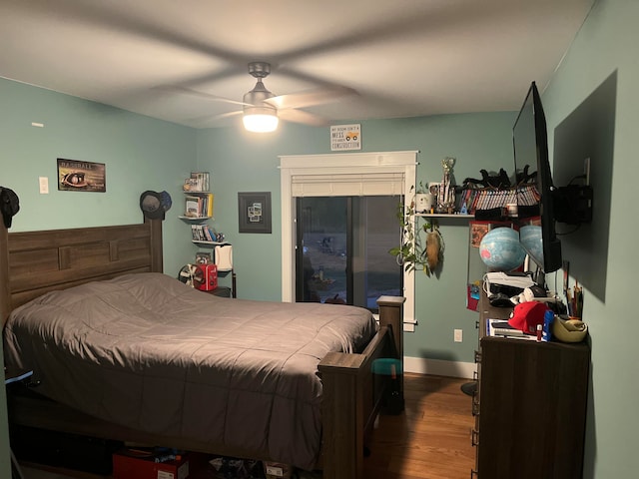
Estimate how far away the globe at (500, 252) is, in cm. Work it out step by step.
Opposite edges: (479, 251), (526, 251)
True span ~ 31.2 cm
Span in the image = 526 - 479 = 47 px
Focal length ~ 460 px
Depth = focal length * true span / span in the image = 460 * 31.2 / 47 = 305.4 cm
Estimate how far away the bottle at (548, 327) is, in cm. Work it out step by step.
Opposite edges: (549, 309), (547, 341)
True span ~ 13.0 cm
Span in the image = sqrt((549 - 547)**2 + (341 - 309)**2) = 32 px
Depth = focal length * true span / span in the image = 460 * 13.0 / 32 = 186.9 cm
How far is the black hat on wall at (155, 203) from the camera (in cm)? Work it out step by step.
Opposite edges: (139, 204), (172, 204)
True span ~ 29.8 cm
Span in the image = 172 - 139 = 33 px
Depth = focal length * true span / span in the image = 460 * 29.8 / 33 = 415.4 cm
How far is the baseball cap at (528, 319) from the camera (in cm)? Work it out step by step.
Opposite edges: (539, 301), (524, 333)
True span ~ 14.8 cm
Span in the image = sqrt((539 - 524)**2 + (333 - 301)**2) = 35 px
Depth = focal length * true span / span in the image = 460 * 14.8 / 35 = 194.5 cm
